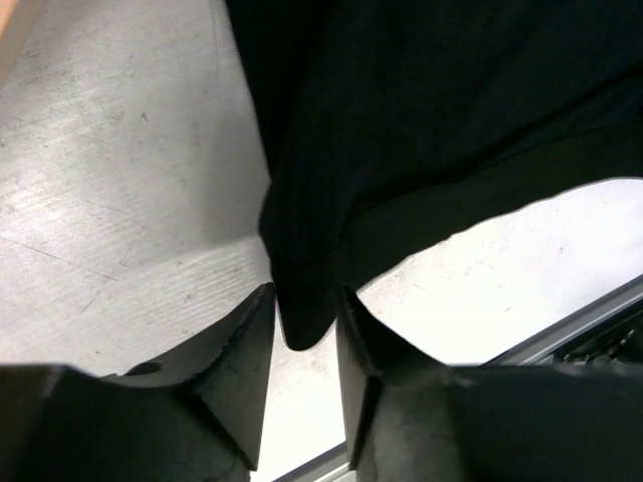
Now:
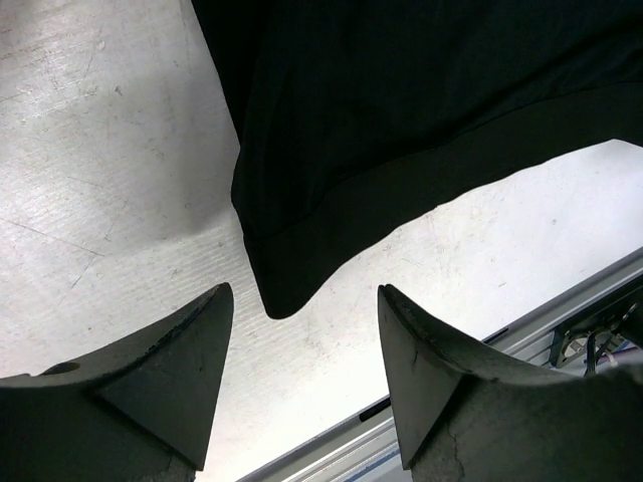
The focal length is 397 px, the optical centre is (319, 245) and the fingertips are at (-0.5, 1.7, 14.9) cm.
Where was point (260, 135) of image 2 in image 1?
[296, 165]
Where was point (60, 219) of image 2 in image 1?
[76, 243]
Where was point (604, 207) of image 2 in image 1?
[609, 236]
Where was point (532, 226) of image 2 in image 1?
[541, 254]
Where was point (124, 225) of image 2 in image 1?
[140, 250]
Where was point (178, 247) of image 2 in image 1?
[193, 272]
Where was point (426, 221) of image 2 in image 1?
[439, 249]
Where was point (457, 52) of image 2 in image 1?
[482, 88]
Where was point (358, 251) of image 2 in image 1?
[372, 277]
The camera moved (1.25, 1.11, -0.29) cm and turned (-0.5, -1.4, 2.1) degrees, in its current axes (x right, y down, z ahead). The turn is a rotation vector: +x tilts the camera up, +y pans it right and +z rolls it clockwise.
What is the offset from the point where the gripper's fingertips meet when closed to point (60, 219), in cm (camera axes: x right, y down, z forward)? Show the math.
In image 1: (76, 243)
Lens distortion: small
With the camera's turn undone = (76, 243) rotated by (0.5, 1.4, -2.1) degrees = (89, 248)
Parallax in x = 89 - 60 = 29 px
Pixels from centre = 89 - 319 = -230 px
Depth = (focal length × move right - pixels from centre × move ahead) / parallax = (397 × 1.25 - (-230) × (-0.29)) / 29 = (496.25 - 66.7) / 29 = 429.55 / 29 = 14.8 cm
Right of the camera = (x - centre x) × depth / focal length = (60 - 319) × 14.8 / 397 = -9.7 cm
Down from the camera = (y - centre y) × depth / focal length = (219 - 245) × 14.8 / 397 = -1.0 cm
Offset = (right, down, depth) - fingertips = (-9.7, -1.0, 14.8) - (-0.5, 1.7, 14.9) = (-9.2, -2.7, -0.1) cm
Between the fingers? no
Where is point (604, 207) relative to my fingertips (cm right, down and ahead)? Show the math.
In image 1: (609, 236)
Lens distortion: small
With the camera's turn undone = (609, 236) rotated by (0.5, 1.4, -2.1) degrees = (624, 221)
Parallax in x = 624 - 604 = 20 px
Pixels from centre = 624 - 319 = 305 px
Depth = (focal length × move right - pixels from centre × move ahead) / parallax = (397 × 1.25 - 305 × (-0.29)) / 20 = (496.25 - (-88.45)) / 20 = 584.7 / 20 = 29.2 cm
Right of the camera ≈ 21.3 cm
Down from the camera ≈ -2.9 cm
Offset = (right, down, depth) - fingertips = (21.3, -2.9, 29.2) - (-0.5, 1.7, 14.9) = (21.8, -4.6, 14.3) cm
Between the fingers? no
